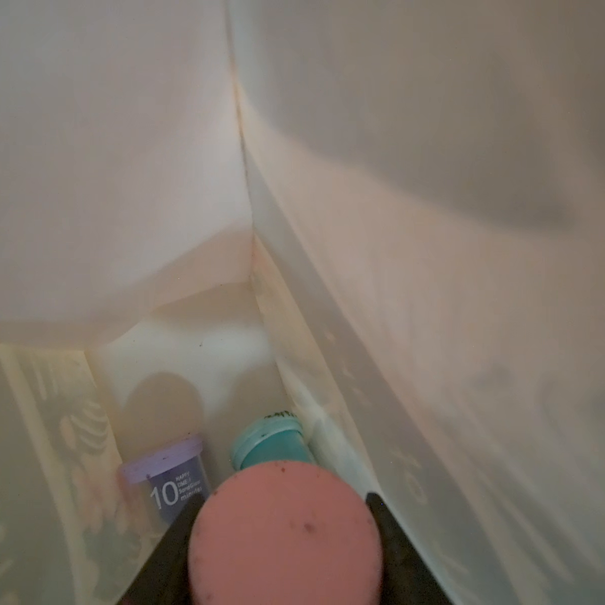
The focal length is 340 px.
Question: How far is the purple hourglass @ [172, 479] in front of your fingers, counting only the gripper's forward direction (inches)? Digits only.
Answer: 2.3

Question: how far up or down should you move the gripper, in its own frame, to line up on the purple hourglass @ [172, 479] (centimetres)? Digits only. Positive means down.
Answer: 6.2

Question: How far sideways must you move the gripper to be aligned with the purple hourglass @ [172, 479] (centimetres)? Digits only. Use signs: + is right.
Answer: -6.0

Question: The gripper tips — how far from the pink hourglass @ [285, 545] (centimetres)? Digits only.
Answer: 2.5

